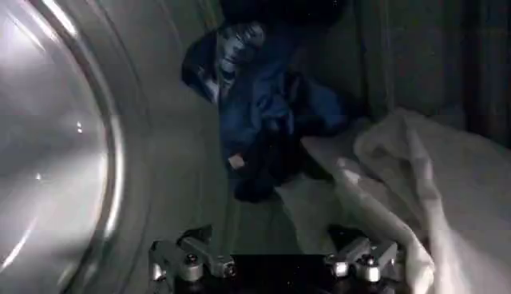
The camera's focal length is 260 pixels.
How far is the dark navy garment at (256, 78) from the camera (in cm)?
23.0
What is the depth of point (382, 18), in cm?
21.9
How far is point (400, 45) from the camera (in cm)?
21.5
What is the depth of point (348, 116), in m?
0.224
